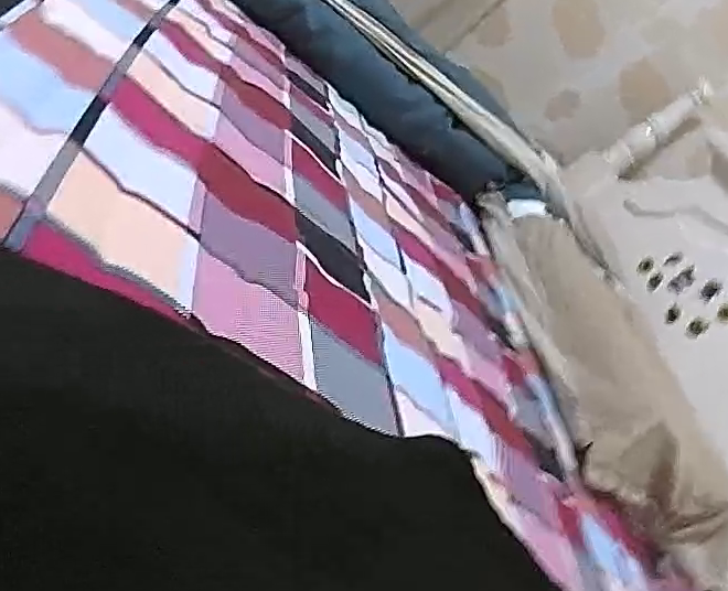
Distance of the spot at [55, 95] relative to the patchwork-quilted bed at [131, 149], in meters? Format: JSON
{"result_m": 0.045}

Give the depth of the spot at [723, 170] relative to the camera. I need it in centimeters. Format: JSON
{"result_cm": 127.1}

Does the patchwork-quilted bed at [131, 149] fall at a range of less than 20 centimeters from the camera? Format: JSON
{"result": false}

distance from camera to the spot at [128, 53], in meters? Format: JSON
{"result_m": 0.384}

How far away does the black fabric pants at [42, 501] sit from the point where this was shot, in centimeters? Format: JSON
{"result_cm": 12.2}

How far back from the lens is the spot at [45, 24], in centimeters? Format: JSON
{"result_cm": 32.0}

